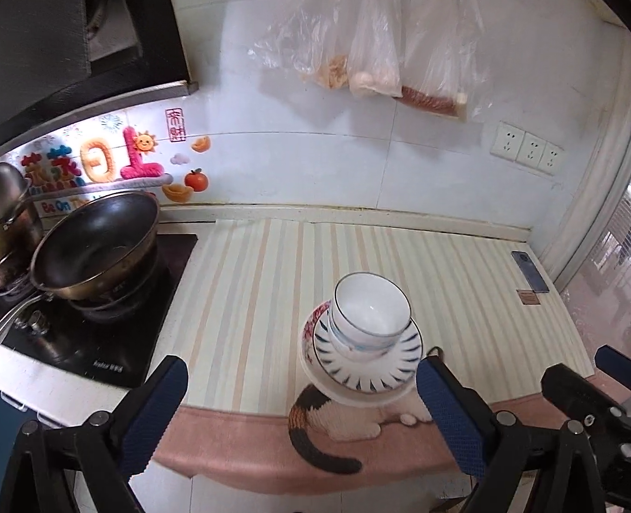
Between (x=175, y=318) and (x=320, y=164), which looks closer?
(x=175, y=318)

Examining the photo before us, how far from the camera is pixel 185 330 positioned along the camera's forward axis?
468mm

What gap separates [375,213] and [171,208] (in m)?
0.535

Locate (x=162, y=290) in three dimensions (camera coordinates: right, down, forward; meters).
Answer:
(-0.315, 0.068, 0.526)

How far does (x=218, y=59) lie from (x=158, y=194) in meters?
0.386

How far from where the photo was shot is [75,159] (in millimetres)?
543

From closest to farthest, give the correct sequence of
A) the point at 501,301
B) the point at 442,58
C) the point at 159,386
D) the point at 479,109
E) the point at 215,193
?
the point at 159,386 → the point at 442,58 → the point at 479,109 → the point at 501,301 → the point at 215,193

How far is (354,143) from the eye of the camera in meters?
0.586

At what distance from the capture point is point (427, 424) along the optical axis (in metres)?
0.367

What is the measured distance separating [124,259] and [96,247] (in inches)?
8.65

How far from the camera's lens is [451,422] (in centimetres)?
8.0

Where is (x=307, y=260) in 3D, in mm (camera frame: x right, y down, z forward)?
(-17, 9, 614)

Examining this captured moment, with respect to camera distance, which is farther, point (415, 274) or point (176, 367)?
point (415, 274)

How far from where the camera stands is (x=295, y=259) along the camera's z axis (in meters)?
0.616

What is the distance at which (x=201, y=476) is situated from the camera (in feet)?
1.041

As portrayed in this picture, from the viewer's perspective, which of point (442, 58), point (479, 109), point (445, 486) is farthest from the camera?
point (445, 486)

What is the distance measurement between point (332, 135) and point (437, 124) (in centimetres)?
23.7

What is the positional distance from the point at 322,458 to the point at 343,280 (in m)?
0.260

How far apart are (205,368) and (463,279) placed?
1.877 feet

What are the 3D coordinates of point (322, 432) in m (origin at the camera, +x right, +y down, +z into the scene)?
(0.012, 0.253, 0.356)

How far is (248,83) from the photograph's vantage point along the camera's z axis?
0.488 meters

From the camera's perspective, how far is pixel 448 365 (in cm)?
44.6

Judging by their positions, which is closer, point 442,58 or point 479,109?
point 442,58
